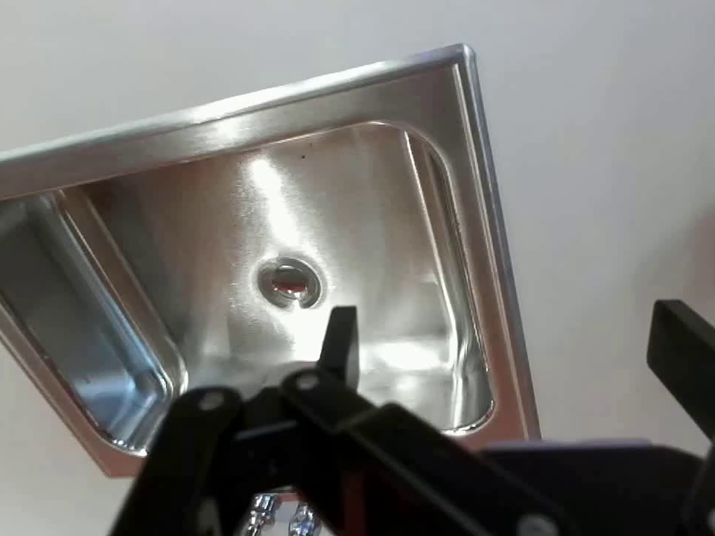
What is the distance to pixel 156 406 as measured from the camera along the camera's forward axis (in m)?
0.615

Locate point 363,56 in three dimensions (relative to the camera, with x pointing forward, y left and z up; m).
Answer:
(0.345, -0.004, 0.133)

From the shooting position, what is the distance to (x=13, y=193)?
437mm

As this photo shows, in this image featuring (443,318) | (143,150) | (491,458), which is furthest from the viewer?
(443,318)

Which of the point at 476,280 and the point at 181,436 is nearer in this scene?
the point at 181,436

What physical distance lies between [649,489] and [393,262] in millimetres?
442

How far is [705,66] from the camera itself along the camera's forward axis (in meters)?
0.303

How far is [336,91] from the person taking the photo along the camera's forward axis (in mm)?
348

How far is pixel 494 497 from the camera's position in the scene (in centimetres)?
7.4

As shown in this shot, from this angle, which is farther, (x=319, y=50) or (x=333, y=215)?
(x=333, y=215)

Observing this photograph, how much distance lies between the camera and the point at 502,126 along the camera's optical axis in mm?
347

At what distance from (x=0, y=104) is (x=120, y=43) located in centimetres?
11.5

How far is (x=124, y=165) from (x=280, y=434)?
344 mm

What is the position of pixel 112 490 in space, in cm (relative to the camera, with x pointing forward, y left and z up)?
(67.1, 28.7, -26.3)

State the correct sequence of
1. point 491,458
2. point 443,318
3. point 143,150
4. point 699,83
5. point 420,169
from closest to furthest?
point 491,458 < point 699,83 < point 143,150 < point 420,169 < point 443,318

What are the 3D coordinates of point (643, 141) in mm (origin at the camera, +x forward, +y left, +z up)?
(332, -180, 80)

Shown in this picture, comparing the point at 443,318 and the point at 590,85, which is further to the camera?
the point at 443,318

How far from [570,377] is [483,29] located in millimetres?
277

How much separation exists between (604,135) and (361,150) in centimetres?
20.7

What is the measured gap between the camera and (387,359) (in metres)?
0.561

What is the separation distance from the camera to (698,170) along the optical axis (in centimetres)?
33.3

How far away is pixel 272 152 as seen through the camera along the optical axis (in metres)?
0.493

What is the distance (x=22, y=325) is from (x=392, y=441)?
53.3 centimetres
